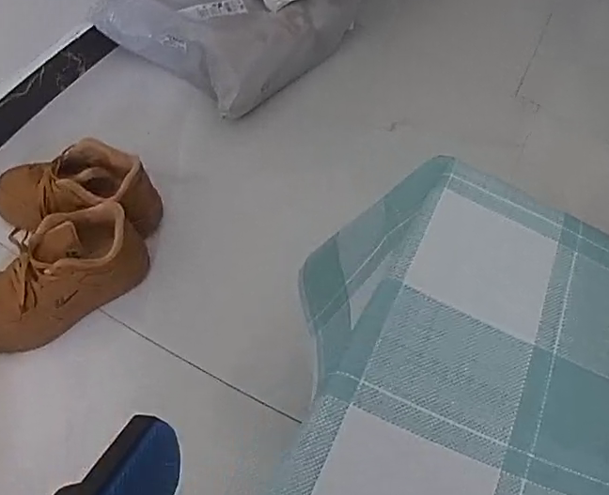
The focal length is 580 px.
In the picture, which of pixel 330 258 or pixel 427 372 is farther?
pixel 330 258

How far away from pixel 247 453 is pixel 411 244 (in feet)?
1.407

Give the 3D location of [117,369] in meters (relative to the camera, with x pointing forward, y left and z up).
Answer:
(0.675, 0.232, -0.145)

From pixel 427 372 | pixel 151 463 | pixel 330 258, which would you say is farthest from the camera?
pixel 330 258

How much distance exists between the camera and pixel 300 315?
74.3cm

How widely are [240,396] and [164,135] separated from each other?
1.442 feet

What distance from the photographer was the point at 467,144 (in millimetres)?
963

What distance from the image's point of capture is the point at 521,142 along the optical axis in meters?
0.986

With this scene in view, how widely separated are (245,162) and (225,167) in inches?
1.29

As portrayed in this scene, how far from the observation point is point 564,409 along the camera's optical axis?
9.89 inches

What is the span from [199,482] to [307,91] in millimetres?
665

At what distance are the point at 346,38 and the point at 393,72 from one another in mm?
131

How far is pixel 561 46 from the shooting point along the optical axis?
121.1 cm

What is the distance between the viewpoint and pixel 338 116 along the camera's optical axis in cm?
96.2

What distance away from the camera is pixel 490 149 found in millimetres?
963

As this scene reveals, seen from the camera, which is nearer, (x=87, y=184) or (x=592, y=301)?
(x=592, y=301)

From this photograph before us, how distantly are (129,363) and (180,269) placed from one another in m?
0.147

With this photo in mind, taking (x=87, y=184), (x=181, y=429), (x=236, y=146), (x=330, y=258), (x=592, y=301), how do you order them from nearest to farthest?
(x=592, y=301), (x=330, y=258), (x=181, y=429), (x=87, y=184), (x=236, y=146)

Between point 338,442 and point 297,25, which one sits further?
point 297,25

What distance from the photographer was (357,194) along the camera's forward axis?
2.847 feet

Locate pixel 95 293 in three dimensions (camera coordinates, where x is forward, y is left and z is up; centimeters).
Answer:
(68.5, 26.1, -5.4)

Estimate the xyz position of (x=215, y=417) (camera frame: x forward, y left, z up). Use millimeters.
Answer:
(655, 109, -196)

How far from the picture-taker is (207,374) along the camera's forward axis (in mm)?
684
